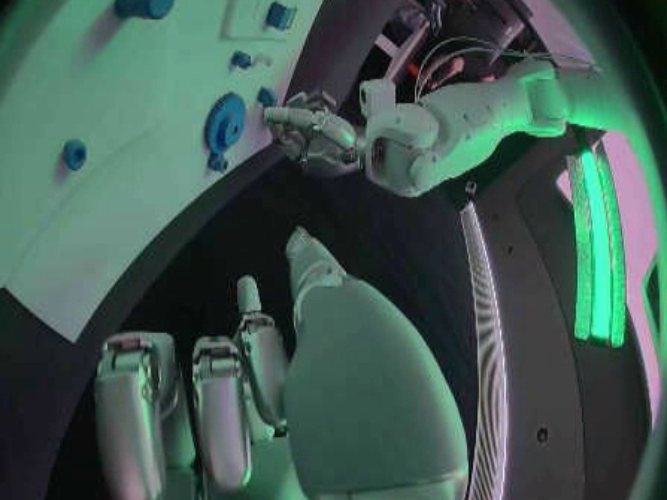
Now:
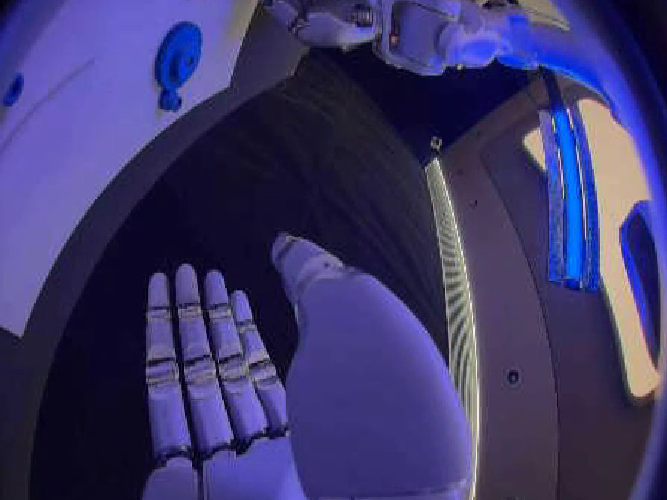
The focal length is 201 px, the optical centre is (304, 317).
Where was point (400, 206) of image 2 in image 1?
[434, 254]
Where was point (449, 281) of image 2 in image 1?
[482, 331]
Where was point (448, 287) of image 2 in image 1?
[480, 338]
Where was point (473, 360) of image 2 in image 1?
[503, 416]
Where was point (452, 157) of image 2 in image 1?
[487, 201]
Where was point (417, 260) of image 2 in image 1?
[449, 310]
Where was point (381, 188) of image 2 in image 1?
[415, 236]
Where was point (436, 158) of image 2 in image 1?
[471, 203]
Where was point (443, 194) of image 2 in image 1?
[478, 238]
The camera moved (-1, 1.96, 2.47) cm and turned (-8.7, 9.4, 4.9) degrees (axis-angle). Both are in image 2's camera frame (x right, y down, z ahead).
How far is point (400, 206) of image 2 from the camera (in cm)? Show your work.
Match in image 1: (434, 254)
Lens distortion: too large to triangulate
Estimated depth ≈ 134.1 cm
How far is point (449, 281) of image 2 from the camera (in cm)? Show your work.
Match in image 1: (482, 331)
Lens distortion: too large to triangulate
Estimated depth ≈ 141.3 cm
